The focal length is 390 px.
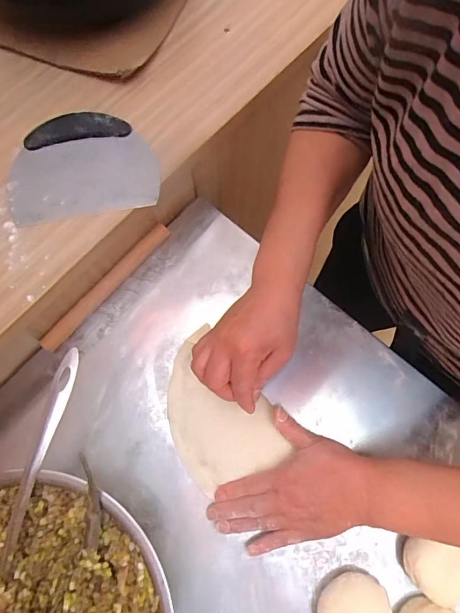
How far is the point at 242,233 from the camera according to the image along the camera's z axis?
49.7cm

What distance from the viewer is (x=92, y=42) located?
45.9 cm

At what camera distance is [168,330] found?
1.509 feet

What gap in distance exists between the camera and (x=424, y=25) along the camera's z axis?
0.21 meters

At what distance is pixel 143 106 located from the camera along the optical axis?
0.44 metres

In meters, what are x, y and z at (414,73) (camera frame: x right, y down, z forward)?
(0.115, -0.145, 0.239)

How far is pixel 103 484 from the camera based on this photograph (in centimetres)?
41.8

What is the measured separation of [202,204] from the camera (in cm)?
50.3

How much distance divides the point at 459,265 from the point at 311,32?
39.0cm

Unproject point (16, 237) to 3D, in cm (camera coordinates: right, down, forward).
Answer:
(-21.6, -7.0, 39.4)

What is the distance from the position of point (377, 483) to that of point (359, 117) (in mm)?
331

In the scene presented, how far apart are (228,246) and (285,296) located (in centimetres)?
14.7

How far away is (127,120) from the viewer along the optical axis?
42.8 cm

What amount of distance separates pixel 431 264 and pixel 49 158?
38.7 cm

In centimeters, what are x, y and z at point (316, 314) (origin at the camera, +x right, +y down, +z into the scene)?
(10.4, 0.9, 47.2)

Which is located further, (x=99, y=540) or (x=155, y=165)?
(x=155, y=165)

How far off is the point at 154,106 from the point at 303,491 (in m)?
0.43

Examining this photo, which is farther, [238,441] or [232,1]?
[232,1]

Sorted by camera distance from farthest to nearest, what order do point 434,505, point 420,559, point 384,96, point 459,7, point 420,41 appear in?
point 420,559 > point 434,505 > point 384,96 > point 420,41 > point 459,7

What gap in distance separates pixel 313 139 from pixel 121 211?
0.20 m

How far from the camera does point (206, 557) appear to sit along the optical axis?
39.8cm

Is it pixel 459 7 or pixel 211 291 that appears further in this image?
pixel 211 291

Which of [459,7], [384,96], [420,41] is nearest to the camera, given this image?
[459,7]
